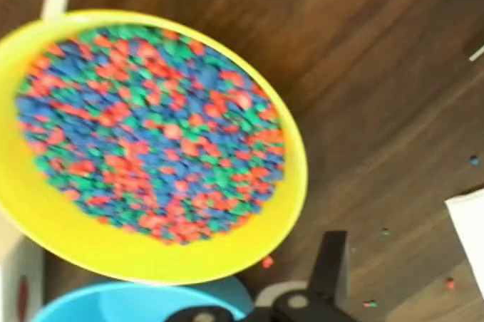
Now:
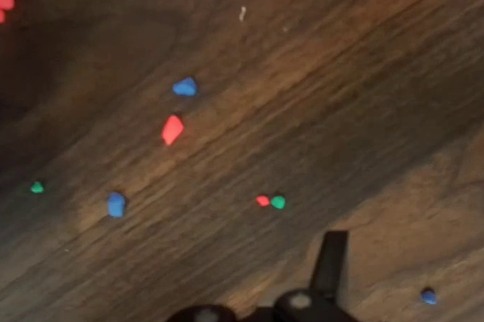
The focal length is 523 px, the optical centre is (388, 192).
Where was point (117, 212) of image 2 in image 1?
hidden
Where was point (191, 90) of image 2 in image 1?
hidden
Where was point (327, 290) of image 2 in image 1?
on the gripper
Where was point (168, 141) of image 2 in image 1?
hidden
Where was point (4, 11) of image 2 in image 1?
[269, 264]
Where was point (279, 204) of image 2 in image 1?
[374, 305]
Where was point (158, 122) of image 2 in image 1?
hidden
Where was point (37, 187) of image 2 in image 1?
hidden
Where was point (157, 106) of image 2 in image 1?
hidden
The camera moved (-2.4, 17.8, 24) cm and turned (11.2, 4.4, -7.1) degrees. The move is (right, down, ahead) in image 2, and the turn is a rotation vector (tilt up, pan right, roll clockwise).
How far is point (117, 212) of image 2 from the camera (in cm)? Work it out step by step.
Match in image 1: hidden, so can't triangulate
Depth ≈ 18.3 cm
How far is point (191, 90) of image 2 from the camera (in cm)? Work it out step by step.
Match in image 1: hidden, so can't triangulate
Depth ≈ 16.8 cm
